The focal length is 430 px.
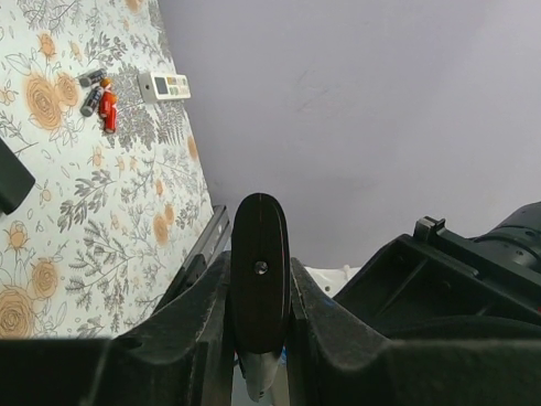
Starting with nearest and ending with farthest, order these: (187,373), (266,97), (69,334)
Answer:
(187,373) < (69,334) < (266,97)

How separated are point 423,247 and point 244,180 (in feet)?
1.874

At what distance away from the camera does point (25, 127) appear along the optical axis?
319 mm

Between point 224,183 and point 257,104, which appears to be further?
point 224,183

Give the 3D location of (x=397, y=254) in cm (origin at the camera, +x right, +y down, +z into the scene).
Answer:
(7.4, 3.0, 25.2)

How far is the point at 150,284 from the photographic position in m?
0.476

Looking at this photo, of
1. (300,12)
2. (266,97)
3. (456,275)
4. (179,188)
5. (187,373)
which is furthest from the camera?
(266,97)

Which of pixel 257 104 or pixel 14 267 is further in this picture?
pixel 257 104

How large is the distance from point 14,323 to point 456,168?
702mm

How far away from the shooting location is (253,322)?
0.097m

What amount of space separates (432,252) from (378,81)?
1.759ft

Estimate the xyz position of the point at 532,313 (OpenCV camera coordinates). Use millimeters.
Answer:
(123, 52, 201)

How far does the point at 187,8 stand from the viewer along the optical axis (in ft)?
2.310

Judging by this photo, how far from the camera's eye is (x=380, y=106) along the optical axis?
73.2cm

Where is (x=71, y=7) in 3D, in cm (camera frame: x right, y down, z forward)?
(-19.1, -18.8, 41.2)

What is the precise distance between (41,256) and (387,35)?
604 millimetres

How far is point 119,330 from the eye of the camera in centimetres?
39.7

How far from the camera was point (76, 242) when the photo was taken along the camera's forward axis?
0.356m

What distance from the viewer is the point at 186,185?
650mm

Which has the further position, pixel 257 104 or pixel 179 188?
pixel 257 104

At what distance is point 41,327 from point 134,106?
0.298 metres

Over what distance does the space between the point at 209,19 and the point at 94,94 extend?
362 mm

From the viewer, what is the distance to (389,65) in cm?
70.8
